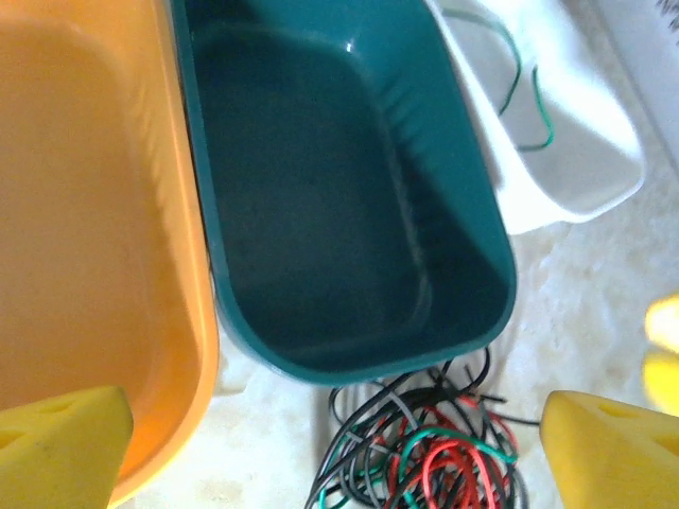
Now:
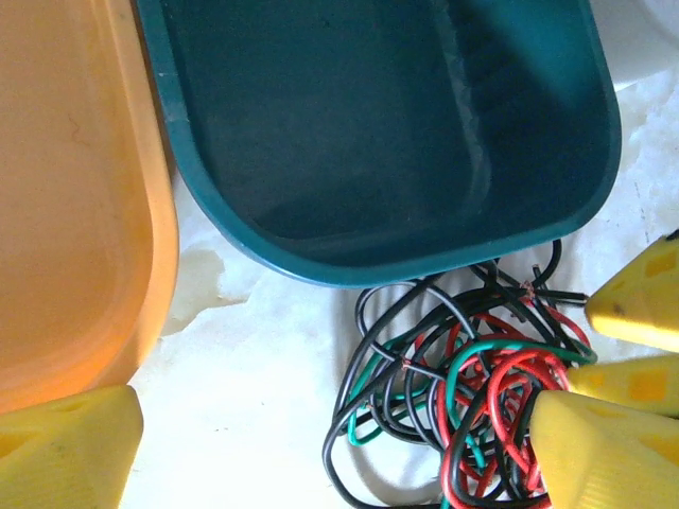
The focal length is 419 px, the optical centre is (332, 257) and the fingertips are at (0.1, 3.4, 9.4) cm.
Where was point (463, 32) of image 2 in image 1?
[411, 187]
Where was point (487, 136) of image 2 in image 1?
[429, 265]
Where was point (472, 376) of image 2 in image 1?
[418, 456]
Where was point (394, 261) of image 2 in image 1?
[355, 367]
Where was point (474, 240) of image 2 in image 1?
[417, 349]
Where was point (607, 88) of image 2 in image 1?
[507, 245]
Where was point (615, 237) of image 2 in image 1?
[531, 341]
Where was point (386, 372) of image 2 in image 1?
[354, 451]
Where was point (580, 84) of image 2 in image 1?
[491, 239]
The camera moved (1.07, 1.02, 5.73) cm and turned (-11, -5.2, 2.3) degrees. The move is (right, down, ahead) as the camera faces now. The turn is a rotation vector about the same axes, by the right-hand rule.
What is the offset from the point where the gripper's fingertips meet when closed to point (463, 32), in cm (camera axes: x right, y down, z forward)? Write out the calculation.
Match in image 1: (411, 187)
Lens distortion: small
With the camera's turn undone = (411, 187) rotated by (11, 5.2, -2.3) degrees = (452, 94)
Disparity in y = 94 − 32 = 62 px
Pixels from centre = 94 − 257 = -163 px
Depth = (focal length × move down − pixels from centre × move ahead) / disparity = (419 × 1.02 − (-163) × 5.73) / 62 = (427.38 − (-933.99)) / 62 = 1361.37 / 62 = 22.0 cm
Right of the camera ≈ 6.9 cm
Down from the camera ≈ -12.0 cm
Offset = (right, down, depth) − fingertips = (6.9, -12.0, 22.0) − (0.1, 3.4, 9.4) = (6.8, -15.4, 12.6) cm
Between the fingers? no
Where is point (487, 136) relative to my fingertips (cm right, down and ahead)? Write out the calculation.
Match in image 1: (429, 265)
Lens distortion: small
With the camera's turn undone = (429, 265) rotated by (11, 5.2, -2.3) degrees = (471, 178)
Disparity in y = 178 − 136 = 42 px
Pixels from centre = 178 − 257 = -79 px
Depth = (focal length × move down − pixels from centre × move ahead) / disparity = (419 × 1.02 − (-79) × 5.73) / 42 = (427.38 − (-452.67)) / 42 = 880.05 / 42 = 21.0 cm
Right of the camera = (x − centre x) × depth / focal length = (487 − 332) × 21.0 / 419 = 7.8 cm
Down from the camera = (y − centre y) × depth / focal length = (136 − 257) × 21.0 / 419 = -6.1 cm
Offset = (right, down, depth) − fingertips = (7.8, -6.1, 21.0) − (0.1, 3.4, 9.4) = (7.7, -9.5, 11.6) cm
Between the fingers? no
